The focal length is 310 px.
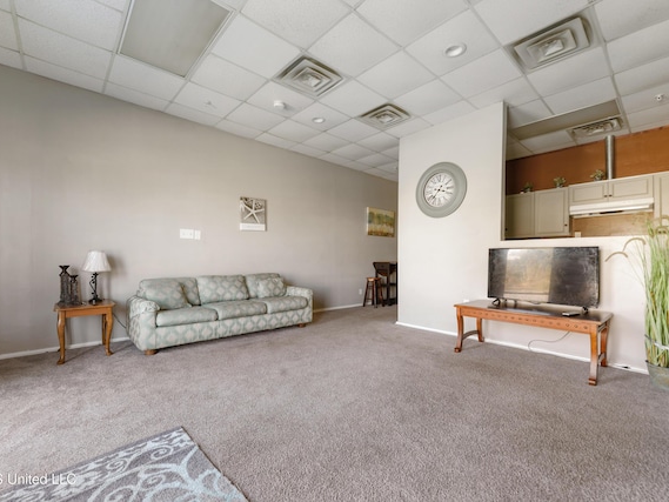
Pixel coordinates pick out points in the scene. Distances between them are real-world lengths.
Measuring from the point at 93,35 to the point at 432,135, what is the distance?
3902 millimetres

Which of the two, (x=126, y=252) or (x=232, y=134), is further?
(x=232, y=134)

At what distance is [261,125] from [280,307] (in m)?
2.65

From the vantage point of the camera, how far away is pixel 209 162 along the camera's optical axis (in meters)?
4.64

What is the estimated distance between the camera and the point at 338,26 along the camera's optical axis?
2560 mm

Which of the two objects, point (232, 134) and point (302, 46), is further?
point (232, 134)

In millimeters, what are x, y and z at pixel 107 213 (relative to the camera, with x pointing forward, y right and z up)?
(3855, -2739, 457)

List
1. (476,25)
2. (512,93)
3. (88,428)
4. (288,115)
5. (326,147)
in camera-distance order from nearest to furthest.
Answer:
(88,428) → (476,25) → (512,93) → (288,115) → (326,147)

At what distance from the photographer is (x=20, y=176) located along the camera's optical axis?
133 inches

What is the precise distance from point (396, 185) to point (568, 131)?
12.3 feet

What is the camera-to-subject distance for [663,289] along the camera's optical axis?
7.66 feet

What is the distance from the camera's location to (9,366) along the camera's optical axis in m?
3.05

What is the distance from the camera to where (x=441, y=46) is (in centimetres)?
273

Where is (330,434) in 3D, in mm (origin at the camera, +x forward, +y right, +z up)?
(1800, -15, -1079)

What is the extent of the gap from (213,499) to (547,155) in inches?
249

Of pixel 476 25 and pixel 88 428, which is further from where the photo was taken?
pixel 476 25

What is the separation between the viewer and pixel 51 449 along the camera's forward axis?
173 cm

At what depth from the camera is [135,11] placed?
8.23ft

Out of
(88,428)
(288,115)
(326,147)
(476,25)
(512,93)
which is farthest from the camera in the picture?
(326,147)

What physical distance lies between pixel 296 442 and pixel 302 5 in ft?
9.94

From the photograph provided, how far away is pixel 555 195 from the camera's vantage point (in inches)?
186

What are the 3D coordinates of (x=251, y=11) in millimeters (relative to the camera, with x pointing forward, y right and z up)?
(2447, -650, 1893)

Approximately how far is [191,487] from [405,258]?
3896 millimetres
